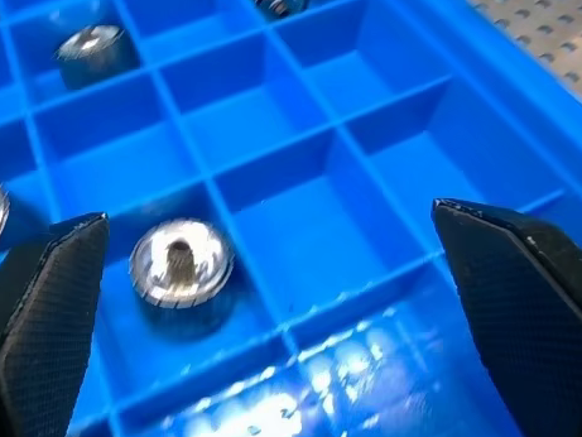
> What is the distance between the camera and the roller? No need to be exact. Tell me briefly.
Close to 6 inches.
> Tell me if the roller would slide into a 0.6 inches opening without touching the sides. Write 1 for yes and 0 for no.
0
